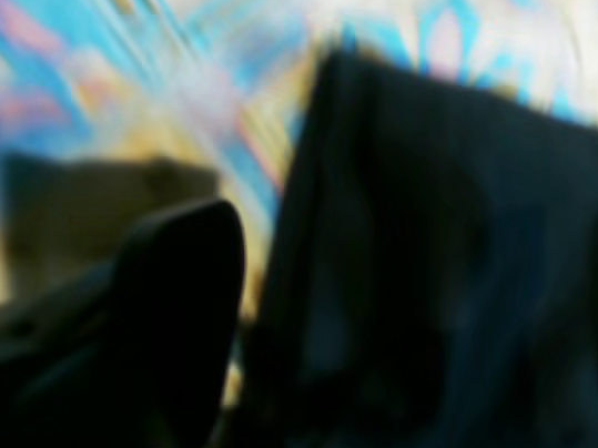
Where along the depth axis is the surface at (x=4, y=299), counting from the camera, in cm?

Its depth is about 15.4 centimetres.

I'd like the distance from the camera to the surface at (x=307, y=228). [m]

That's 0.130 metres.

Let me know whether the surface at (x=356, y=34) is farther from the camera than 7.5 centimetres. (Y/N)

Y

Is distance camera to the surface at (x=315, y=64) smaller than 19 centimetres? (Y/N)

Y

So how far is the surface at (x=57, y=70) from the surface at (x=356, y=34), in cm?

It's about 6.5 centimetres.

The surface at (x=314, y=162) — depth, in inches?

That's 5.4 inches.

